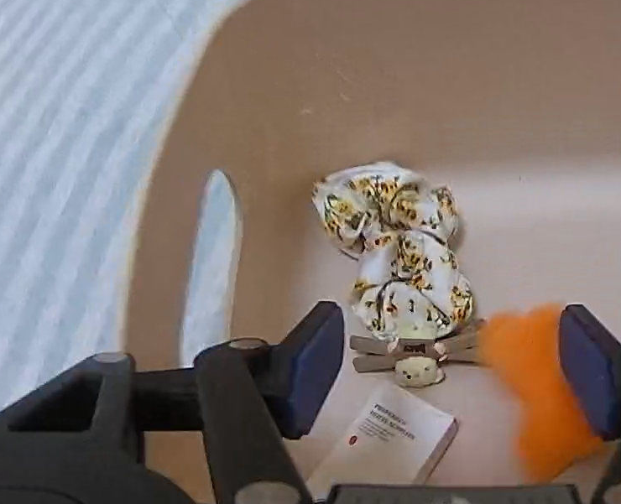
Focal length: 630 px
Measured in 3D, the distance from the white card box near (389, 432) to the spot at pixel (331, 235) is 9 centimeters.
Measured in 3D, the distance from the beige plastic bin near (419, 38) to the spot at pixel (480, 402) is 14 centimeters.
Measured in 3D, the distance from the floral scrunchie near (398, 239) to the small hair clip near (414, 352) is 5 centimeters.
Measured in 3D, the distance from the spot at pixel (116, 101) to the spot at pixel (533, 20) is 23 centimeters.
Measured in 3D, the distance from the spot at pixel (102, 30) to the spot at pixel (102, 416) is 34 centimeters.
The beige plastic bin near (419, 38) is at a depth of 22 centimeters.
